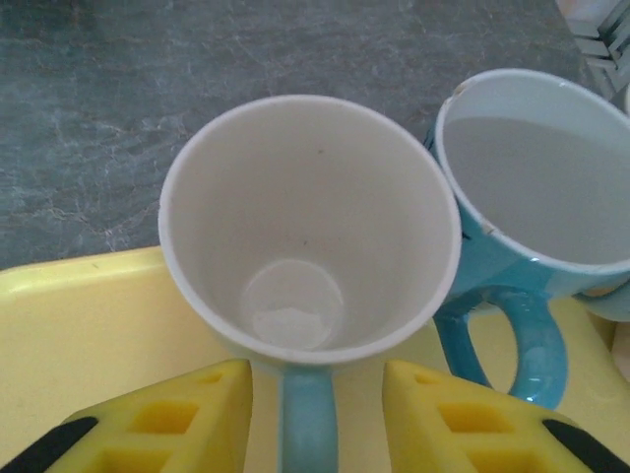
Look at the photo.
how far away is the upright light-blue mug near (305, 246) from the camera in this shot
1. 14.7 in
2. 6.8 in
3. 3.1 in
2
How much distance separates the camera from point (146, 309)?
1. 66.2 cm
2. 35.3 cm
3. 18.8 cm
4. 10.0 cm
3
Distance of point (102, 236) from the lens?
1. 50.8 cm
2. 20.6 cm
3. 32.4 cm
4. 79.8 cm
2
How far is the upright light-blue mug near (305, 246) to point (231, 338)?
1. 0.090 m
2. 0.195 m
1
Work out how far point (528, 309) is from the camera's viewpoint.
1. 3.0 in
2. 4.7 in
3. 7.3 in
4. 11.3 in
2
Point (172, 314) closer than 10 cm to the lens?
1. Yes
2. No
2
